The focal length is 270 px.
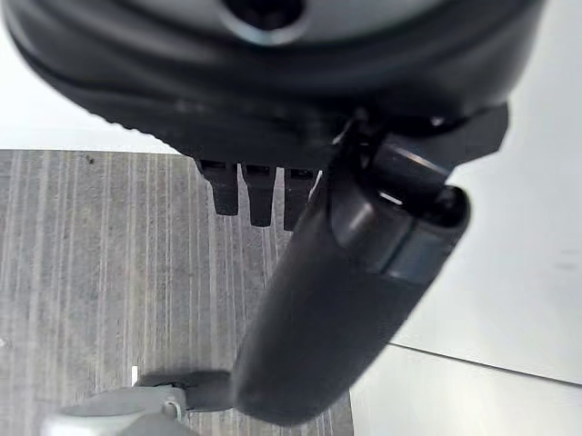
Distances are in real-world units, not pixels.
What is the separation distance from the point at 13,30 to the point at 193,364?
626 mm

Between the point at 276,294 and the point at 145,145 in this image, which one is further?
the point at 145,145

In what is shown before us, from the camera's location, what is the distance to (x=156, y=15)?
0.04m

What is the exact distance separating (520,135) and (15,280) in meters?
0.81

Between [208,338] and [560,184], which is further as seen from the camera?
[208,338]

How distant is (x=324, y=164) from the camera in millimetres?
71

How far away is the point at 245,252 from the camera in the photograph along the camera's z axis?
0.62m

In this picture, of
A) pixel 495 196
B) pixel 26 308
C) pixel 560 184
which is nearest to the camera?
pixel 560 184

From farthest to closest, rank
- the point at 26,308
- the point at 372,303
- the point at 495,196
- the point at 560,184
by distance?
1. the point at 26,308
2. the point at 495,196
3. the point at 560,184
4. the point at 372,303

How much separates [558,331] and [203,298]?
55.7 centimetres

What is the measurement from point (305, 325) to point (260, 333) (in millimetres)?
16

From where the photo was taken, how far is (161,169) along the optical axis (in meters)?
0.63

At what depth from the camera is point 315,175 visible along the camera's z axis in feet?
0.34

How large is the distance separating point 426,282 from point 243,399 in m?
0.06

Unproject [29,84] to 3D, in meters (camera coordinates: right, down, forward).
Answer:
(-0.452, -0.237, 0.454)

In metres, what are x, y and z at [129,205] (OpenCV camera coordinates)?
(-0.373, -0.048, 0.601)

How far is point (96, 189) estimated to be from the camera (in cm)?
59.6

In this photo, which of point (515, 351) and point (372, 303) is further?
point (515, 351)

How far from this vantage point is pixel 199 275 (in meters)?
0.59

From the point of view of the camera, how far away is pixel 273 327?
72 mm

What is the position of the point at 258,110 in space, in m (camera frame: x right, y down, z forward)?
(-0.008, -0.023, 0.053)

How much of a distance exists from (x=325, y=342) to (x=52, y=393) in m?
0.70

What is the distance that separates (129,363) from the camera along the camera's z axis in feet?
1.75
